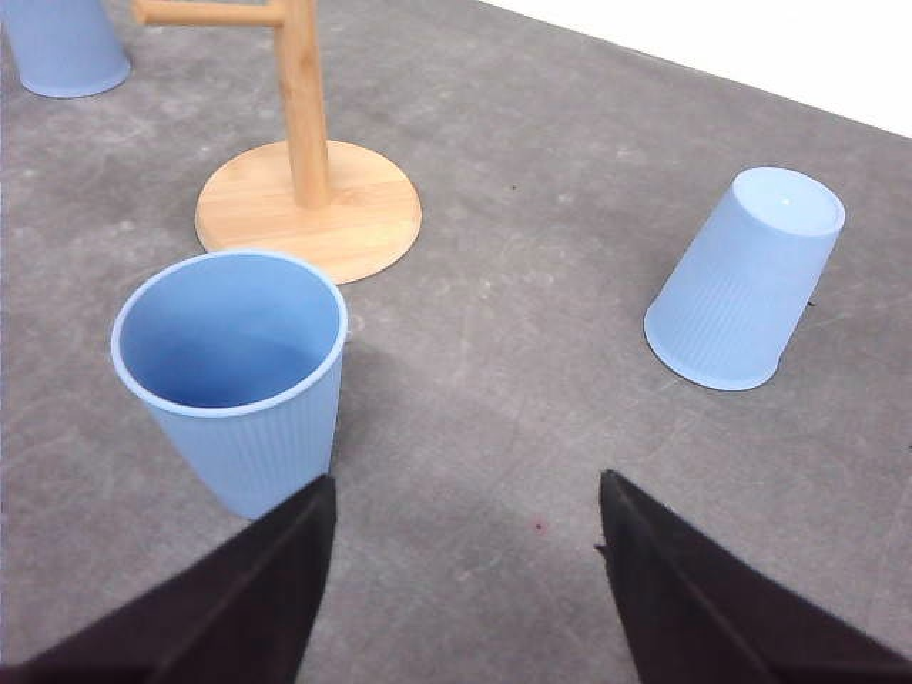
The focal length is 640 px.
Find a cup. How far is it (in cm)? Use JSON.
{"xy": [225, 342], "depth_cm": 29.3}
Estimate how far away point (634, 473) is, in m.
0.339
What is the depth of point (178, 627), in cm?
7.4
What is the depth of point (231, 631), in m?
0.079
